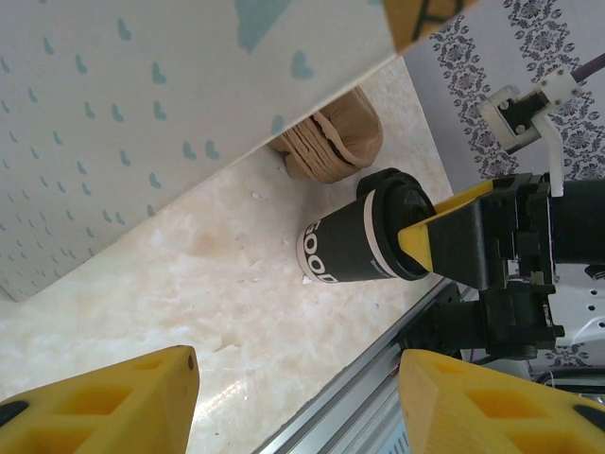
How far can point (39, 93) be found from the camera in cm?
8.4

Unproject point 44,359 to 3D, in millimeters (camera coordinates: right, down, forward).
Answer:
(-145, 75, 212)

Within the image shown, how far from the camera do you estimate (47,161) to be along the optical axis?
0.100 metres

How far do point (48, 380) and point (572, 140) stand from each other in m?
0.783

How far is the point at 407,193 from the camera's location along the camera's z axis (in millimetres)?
307

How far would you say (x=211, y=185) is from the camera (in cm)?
32.4

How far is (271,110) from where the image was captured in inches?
2.12

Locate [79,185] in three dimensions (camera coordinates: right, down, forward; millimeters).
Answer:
(-57, -12, 97)

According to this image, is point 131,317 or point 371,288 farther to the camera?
point 371,288

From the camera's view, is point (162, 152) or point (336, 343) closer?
point (162, 152)

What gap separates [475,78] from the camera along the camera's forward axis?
70.6 centimetres

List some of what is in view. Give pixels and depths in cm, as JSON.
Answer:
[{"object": "cup", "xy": [345, 248], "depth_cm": 32.6}]

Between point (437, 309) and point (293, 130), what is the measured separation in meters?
0.328

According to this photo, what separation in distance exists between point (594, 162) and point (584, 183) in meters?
0.501

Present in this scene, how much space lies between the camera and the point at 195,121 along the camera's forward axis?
0.207 feet

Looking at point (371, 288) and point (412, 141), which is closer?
point (371, 288)

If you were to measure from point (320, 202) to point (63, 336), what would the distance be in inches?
11.02

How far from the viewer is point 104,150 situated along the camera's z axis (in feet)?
0.271
